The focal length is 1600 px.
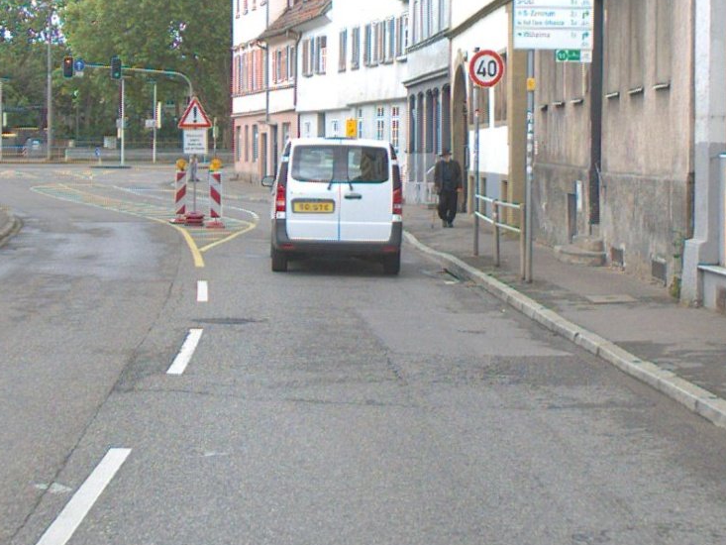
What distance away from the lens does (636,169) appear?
20672 mm

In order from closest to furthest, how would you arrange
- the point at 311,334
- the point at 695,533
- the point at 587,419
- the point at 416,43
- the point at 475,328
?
the point at 695,533 → the point at 587,419 → the point at 311,334 → the point at 475,328 → the point at 416,43

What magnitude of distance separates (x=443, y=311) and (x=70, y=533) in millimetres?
11381

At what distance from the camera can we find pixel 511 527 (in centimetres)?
713

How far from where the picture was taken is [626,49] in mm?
21246

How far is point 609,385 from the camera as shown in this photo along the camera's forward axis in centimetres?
1192

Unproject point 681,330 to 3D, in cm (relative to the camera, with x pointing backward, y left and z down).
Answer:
(-1478, -293, 50)

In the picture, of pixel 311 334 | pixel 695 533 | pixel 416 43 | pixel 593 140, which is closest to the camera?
pixel 695 533

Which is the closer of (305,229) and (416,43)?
(305,229)

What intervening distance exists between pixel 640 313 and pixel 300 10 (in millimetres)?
59035

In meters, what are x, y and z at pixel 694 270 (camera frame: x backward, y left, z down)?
(-16.85, -3.48, -0.03)

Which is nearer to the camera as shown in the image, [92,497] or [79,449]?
[92,497]

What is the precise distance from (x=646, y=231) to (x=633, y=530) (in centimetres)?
1326

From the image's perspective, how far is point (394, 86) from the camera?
58.1 metres

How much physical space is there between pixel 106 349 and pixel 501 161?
21366 millimetres

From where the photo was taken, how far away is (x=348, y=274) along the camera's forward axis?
23481 mm

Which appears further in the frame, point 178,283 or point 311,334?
point 178,283

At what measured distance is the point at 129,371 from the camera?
12.1 m

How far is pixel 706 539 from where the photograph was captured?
6992 mm

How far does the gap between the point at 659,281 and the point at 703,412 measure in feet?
29.2

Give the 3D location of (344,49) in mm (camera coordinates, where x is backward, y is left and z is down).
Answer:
(-64534, 754, -8623)

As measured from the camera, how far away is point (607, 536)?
6997 millimetres

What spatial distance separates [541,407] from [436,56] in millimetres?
37120
